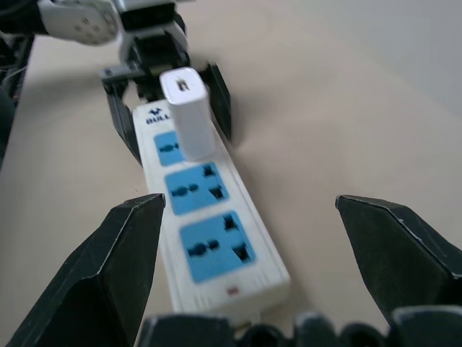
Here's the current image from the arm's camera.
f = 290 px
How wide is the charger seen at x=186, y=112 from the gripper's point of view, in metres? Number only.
0.024
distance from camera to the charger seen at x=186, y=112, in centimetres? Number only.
16.8
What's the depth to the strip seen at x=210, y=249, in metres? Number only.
0.157
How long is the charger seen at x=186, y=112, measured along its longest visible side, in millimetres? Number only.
61
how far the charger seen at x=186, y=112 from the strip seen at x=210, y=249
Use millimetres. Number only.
80
